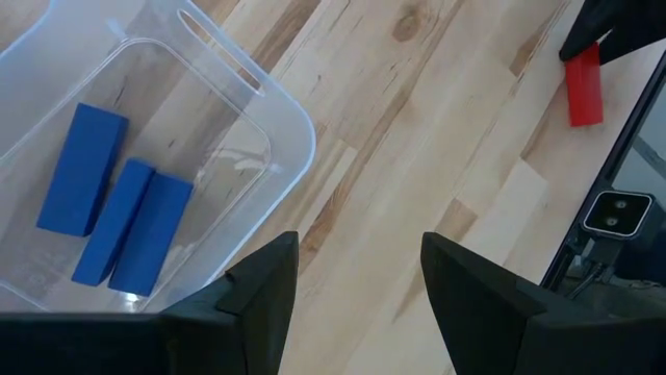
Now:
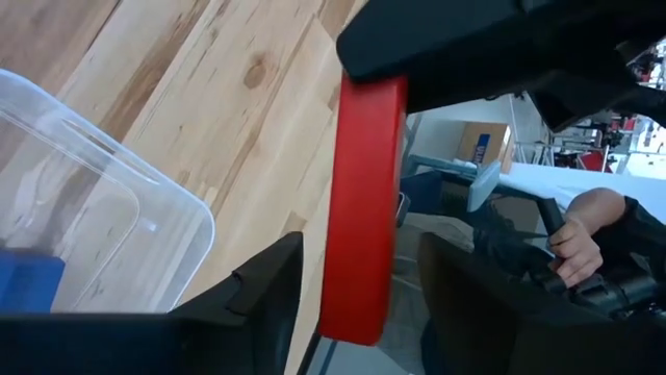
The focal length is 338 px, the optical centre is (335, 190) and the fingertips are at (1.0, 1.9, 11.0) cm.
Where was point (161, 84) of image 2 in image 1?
[302, 32]
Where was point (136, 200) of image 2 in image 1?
[269, 146]
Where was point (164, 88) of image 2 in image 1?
[305, 35]
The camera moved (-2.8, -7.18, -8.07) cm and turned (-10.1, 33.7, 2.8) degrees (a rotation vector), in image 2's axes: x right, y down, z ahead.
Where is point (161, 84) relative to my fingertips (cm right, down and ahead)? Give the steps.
Match in image 1: (302, 32)
Lens distortion: small
Without the rotation = (302, 32) rotated by (10.1, -33.7, -2.8) degrees = (19, -109)
Disparity in y = -109 - 84 = -193 px
Pixels from centre = -109 - 190 = -299 px
Depth = (focal length · move down - pixels from centre · move ahead) / disparity = (338 · (-7.18) - (-299) · (-8.07)) / (-193) = (-2426.84 - 2412.93) / (-193) = -4839.77 / (-193) = 25.1 cm
Right of the camera = (x - centre x) · depth / focal length = (161 - 335) · 25.1 / 338 = -12.9 cm
Down from the camera = (y - centre y) · depth / focal length = (84 - 190) · 25.1 / 338 = -7.9 cm
Offset = (right, down, depth) - fingertips = (-12.9, -7.9, 25.1) - (1.0, 1.9, 11.0) = (-13.9, -9.8, 14.1) cm
If I closed now, would that point be between the fingertips? no
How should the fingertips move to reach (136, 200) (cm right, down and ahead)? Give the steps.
Match in image 1: (269, 146)
Lens distortion: small
Without the rotation = (269, 146) rotated by (10.1, -33.7, -2.8) degrees = (-18, 62)
Disparity in x = -18 - 136 = -154 px
Pixels from centre = -18 - 335 = -353 px
Depth = (focal length · move right - pixels from centre · move ahead) / disparity = (338 · (-2.8) - (-353) · (-8.07)) / (-154) = (-946.4 - 2848.71) / (-154) = -3795.11 / (-154) = 24.6 cm
Right of the camera = (x - centre x) · depth / focal length = (136 - 335) · 24.6 / 338 = -14.5 cm
Down from the camera = (y - centre y) · depth / focal length = (200 - 190) · 24.6 / 338 = 0.7 cm
Offset = (right, down, depth) - fingertips = (-14.5, 0.7, 24.6) - (1.0, 1.9, 11.0) = (-15.5, -1.2, 13.6) cm
If I closed now, would that point be between the fingertips? no
